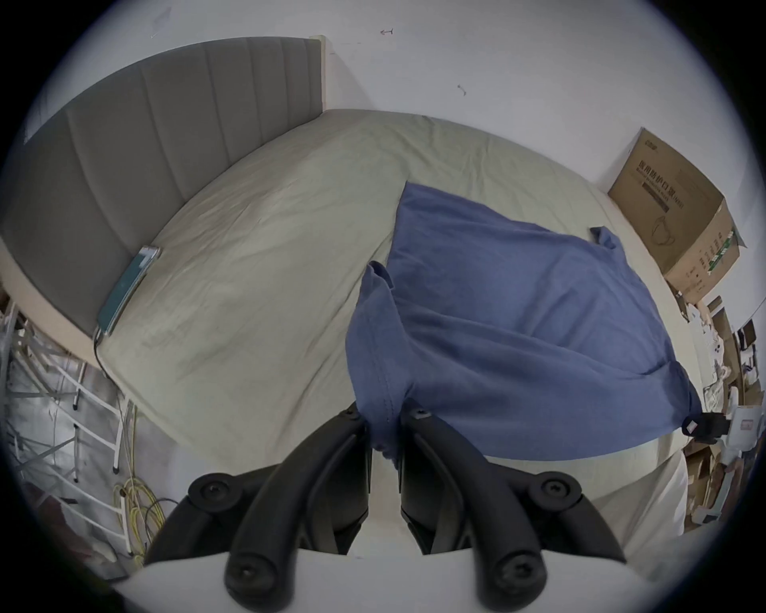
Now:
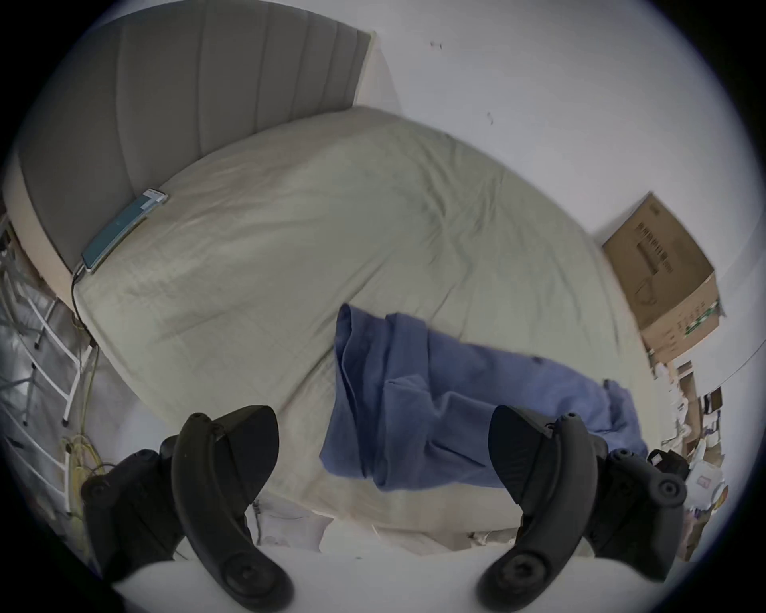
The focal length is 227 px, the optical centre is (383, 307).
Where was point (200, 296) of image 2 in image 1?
[203, 336]
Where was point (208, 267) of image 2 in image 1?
[205, 308]
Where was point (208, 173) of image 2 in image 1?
[193, 218]
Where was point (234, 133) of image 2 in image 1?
[210, 173]
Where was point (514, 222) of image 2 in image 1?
[506, 189]
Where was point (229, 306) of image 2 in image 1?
[228, 341]
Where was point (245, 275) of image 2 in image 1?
[238, 309]
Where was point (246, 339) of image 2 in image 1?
[246, 368]
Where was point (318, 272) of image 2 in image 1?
[304, 291]
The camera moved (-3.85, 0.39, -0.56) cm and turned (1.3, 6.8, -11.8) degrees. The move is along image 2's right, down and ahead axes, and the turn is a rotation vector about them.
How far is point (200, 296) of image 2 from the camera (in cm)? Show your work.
Match in image 1: (203, 336)
Lens distortion: too large to triangulate
Estimated depth ≈ 16.8 cm
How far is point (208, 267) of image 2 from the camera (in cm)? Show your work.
Match in image 1: (205, 308)
Lens distortion: too large to triangulate
Estimated depth ≈ 18.5 cm
